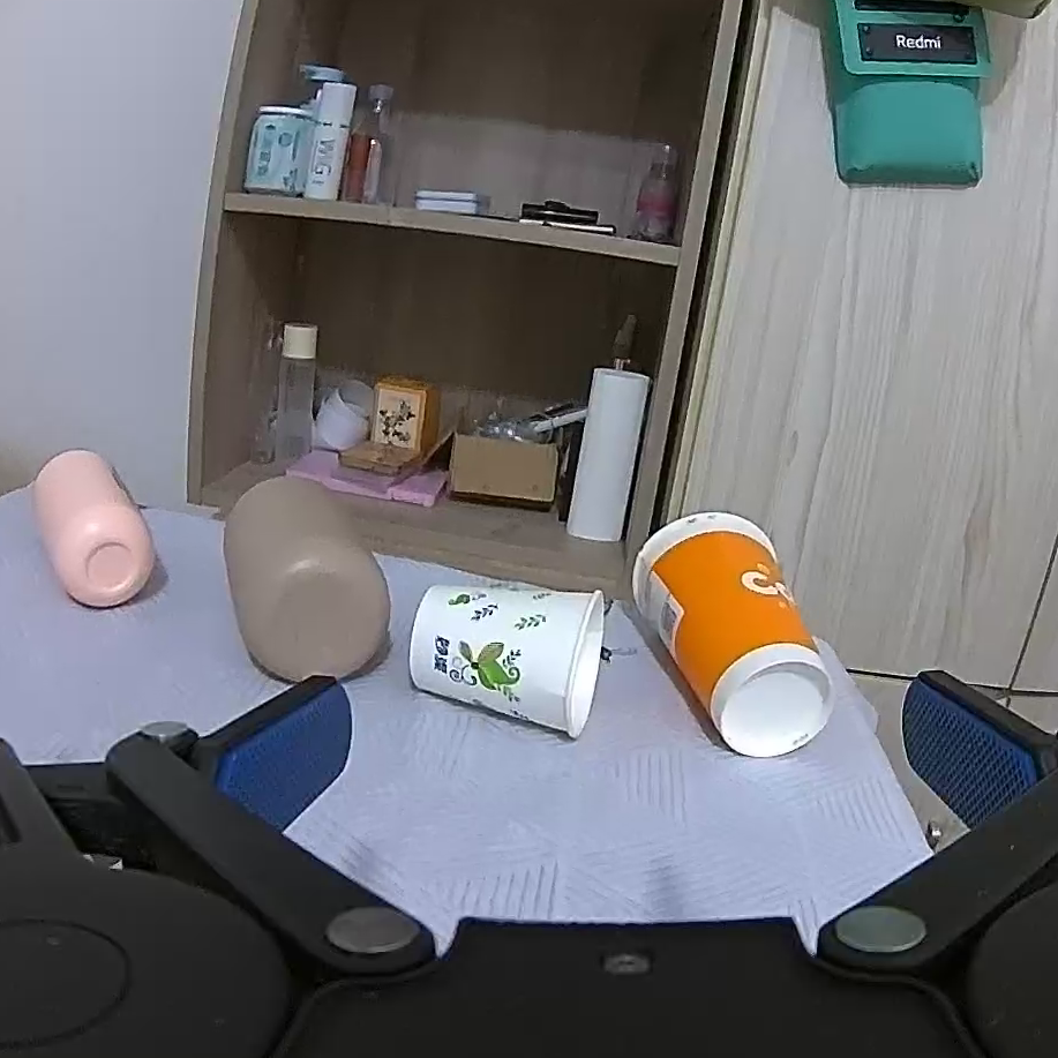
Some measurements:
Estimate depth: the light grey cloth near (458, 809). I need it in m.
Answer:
0.328 m, roughly.
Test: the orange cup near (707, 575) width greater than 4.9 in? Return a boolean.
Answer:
False
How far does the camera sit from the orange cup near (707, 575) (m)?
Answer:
Roughly 0.459 m from the viewpoint.
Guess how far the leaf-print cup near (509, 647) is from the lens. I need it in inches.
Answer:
That's 14.8 in.
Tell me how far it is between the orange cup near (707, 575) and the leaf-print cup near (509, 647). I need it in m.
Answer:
Best guess: 0.129 m.
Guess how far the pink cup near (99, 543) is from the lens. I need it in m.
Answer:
It's roughly 0.391 m from the lens.
